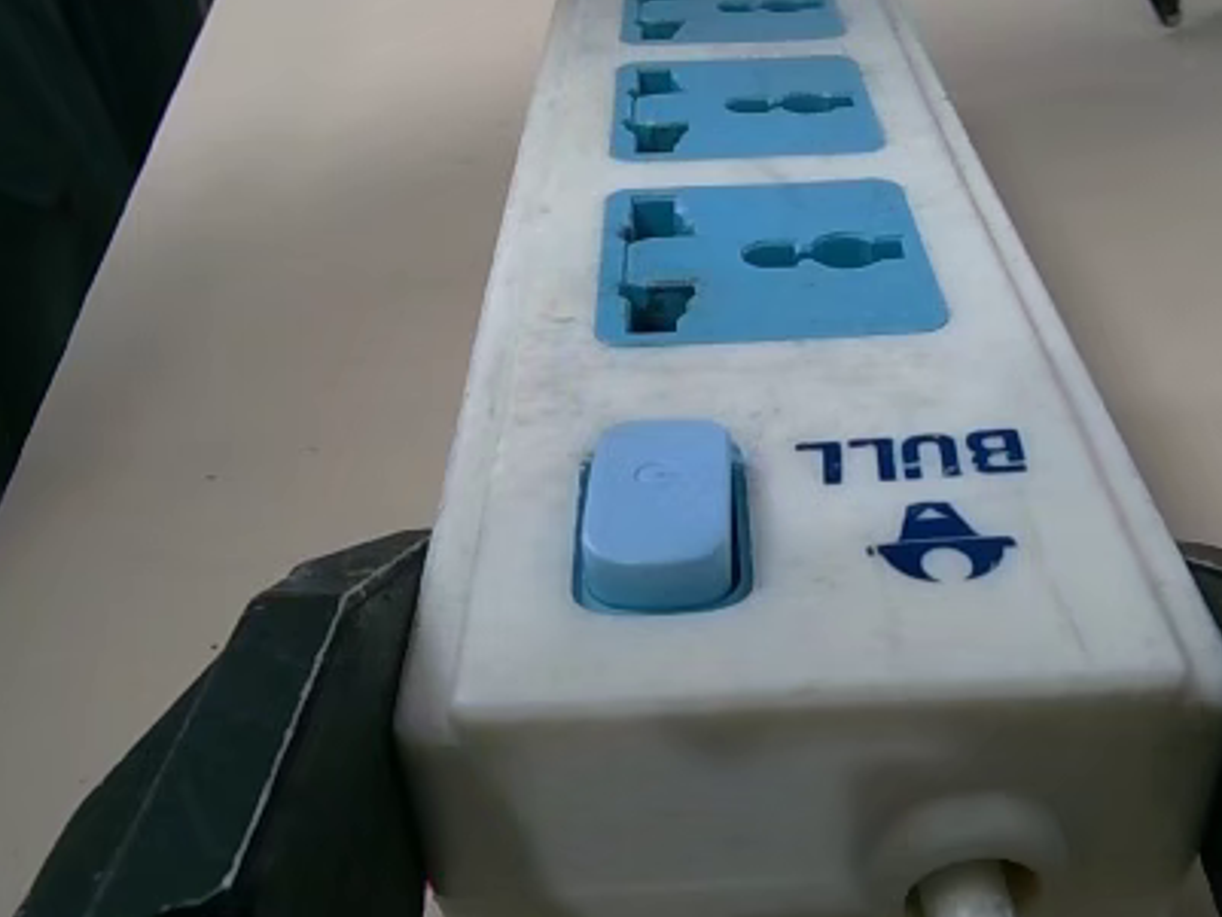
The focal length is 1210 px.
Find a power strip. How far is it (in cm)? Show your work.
Position in the image: (790, 492)
Opposite edges: (439, 518), (1108, 417)
Apparent span = √((1108 - 439)² + (518 - 417)²) = 677 px
Physical span ≈ 5.1 cm
Distance = focal length × physical span / apparent span = 1210 × 5.1 / 677 = 9.1 cm
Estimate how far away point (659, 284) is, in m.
0.112
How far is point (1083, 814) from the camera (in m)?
0.077
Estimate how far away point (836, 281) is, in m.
0.113
